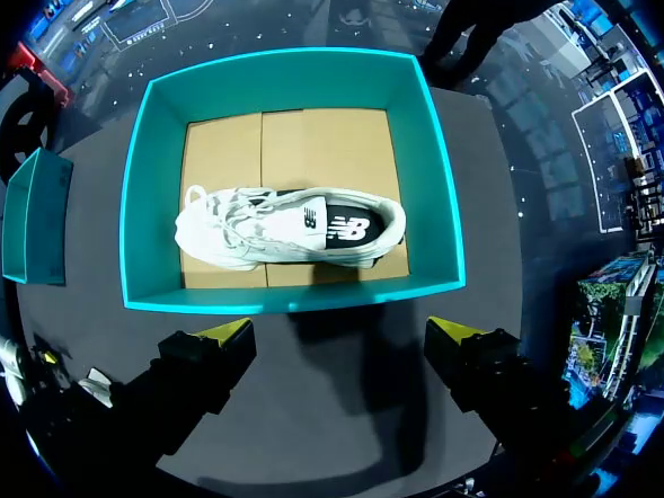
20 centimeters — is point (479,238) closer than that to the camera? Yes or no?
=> No.
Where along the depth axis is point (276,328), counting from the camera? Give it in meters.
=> Approximately 0.336 meters.
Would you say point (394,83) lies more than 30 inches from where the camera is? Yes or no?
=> No.
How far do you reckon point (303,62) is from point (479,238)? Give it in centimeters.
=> Roughly 40.1 centimeters in a straight line.
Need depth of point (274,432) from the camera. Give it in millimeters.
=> Approximately 325 millimeters.
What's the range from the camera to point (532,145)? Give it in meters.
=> 1.205 meters or so.
